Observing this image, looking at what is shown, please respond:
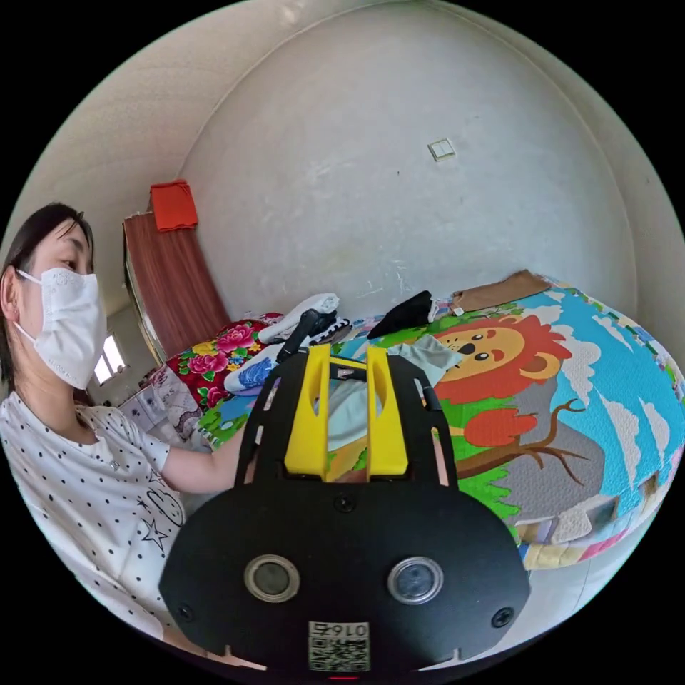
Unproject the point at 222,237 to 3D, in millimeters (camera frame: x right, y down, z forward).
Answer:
(-1316, -1193, 1742)

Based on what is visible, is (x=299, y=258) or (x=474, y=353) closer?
(x=474, y=353)

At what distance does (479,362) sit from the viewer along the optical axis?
46.7 cm

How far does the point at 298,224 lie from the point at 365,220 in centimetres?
55.0

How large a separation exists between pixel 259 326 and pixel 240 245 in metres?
0.918

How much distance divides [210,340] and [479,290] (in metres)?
2.063

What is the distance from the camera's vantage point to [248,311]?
2044mm

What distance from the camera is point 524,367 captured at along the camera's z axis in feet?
1.184

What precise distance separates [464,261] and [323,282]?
40.82 inches

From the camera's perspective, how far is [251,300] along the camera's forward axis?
196.5 cm

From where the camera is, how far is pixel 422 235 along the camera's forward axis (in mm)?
1086

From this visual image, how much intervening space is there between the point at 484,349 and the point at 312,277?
4.516 ft

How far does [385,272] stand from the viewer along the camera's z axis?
1305 mm

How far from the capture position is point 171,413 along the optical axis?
0.872 metres

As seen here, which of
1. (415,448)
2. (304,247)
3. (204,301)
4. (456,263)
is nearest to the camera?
(415,448)

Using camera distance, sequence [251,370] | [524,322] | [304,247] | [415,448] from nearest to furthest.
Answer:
[415,448], [524,322], [251,370], [304,247]

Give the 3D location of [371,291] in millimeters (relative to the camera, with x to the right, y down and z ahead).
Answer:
(191, -409, 1412)

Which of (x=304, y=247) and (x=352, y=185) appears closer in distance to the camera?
(x=352, y=185)

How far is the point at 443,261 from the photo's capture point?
1.106 meters

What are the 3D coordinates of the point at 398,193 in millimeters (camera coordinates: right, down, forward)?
(335, -963, 1014)

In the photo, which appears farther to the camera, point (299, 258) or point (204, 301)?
point (204, 301)

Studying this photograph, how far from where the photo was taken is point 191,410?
0.937 metres

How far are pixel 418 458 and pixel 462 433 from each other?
1.107 feet
